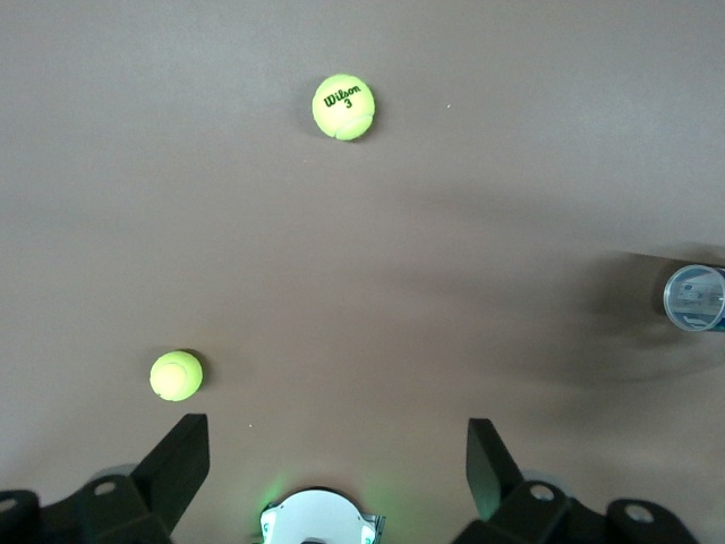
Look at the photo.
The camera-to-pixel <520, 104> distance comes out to 0.515 meters.
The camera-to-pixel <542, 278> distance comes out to 0.583 meters.
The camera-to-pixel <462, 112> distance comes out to 0.519 meters.
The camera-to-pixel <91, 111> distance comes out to 0.528 meters.
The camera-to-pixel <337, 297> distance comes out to 0.597 meters.
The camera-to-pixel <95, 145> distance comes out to 0.540 meters.
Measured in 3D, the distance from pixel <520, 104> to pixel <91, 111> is 0.516 meters.
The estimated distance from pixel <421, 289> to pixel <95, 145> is 0.451 meters.
